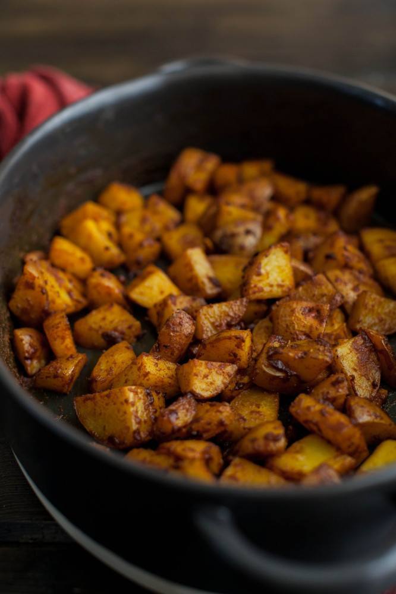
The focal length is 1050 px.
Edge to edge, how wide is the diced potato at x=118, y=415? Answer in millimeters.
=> ~28 millimetres
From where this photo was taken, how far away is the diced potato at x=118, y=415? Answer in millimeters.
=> ~485 millimetres
